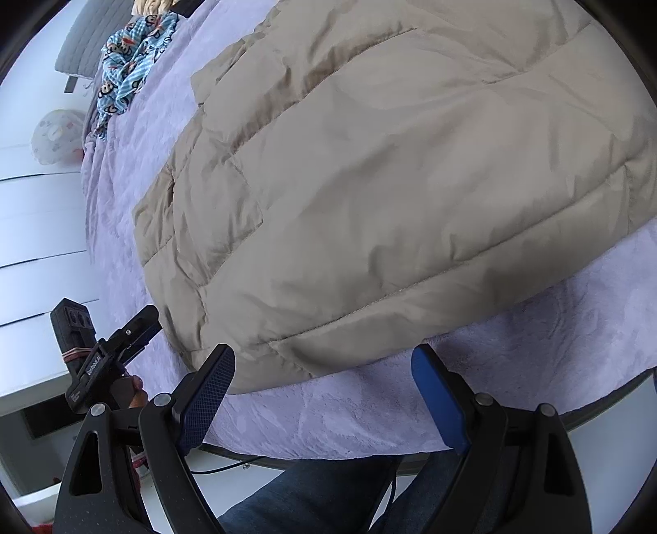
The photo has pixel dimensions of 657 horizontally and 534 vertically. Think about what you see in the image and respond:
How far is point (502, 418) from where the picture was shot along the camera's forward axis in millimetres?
53

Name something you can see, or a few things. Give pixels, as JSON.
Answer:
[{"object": "jacket", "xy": [402, 164]}, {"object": "blue patterned cloth", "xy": [132, 62]}]

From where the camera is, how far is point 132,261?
41.4 centimetres

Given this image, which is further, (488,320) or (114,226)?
(114,226)

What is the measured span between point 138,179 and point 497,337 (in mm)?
563

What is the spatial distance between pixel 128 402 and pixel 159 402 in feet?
0.549

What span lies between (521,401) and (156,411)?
144 mm

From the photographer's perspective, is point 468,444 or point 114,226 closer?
point 468,444

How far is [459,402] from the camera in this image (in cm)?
6.3

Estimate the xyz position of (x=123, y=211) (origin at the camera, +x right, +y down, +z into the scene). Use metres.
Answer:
(-0.448, -0.158, 0.436)

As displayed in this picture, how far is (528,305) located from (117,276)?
73.1cm

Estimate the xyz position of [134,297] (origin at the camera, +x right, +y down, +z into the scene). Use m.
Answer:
(-0.402, 0.035, 0.443)

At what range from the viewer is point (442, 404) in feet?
0.238

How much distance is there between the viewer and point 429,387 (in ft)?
0.277

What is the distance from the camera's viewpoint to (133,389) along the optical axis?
0.175m

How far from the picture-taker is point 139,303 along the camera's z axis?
16.79 inches

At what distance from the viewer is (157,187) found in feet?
0.884

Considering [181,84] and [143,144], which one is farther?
[143,144]
